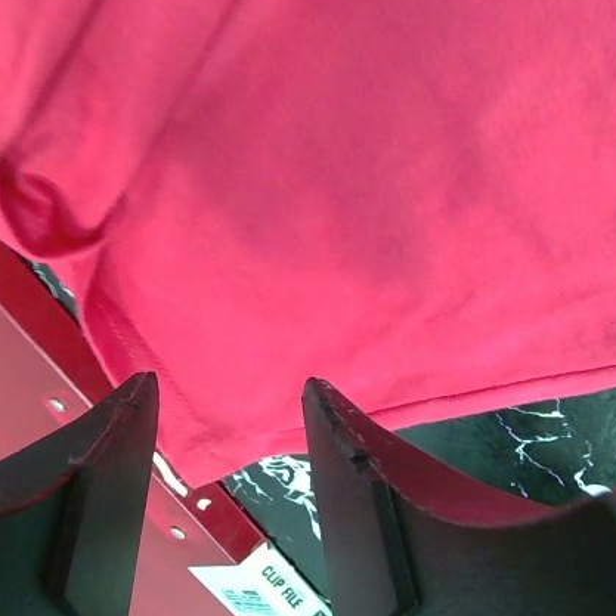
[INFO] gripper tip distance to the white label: 17 cm
